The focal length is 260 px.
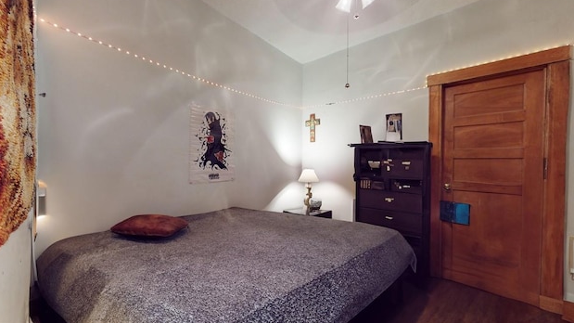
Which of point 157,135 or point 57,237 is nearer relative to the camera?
point 57,237

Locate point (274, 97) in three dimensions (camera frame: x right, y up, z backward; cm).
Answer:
(-17, 88, -352)

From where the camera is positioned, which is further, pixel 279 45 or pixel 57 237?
pixel 279 45

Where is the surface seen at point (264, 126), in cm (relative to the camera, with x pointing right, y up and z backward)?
(-30, 46, -336)

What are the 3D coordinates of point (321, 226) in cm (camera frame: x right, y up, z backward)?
(27, -52, -205)

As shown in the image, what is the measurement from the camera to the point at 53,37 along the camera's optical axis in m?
1.67

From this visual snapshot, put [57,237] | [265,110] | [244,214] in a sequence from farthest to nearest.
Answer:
[265,110] > [244,214] > [57,237]

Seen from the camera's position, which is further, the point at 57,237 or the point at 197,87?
the point at 197,87

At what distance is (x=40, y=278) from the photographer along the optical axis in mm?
1435

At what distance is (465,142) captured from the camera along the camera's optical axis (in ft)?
8.64

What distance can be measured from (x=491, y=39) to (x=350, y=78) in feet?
4.89

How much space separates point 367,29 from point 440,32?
769mm

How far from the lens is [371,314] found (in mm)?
1765

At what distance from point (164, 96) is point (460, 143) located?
2.96m

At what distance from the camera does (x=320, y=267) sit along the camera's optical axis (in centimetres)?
125

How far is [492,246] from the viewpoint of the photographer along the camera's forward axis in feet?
8.13

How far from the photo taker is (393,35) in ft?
10.1

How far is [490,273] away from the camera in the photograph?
2.48m

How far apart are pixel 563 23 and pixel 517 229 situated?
1.78 metres

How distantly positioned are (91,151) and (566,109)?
3.69 meters

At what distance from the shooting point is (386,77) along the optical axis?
314 centimetres

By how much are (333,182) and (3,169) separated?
3.38m

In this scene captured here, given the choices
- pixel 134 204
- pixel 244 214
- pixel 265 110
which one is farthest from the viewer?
pixel 265 110
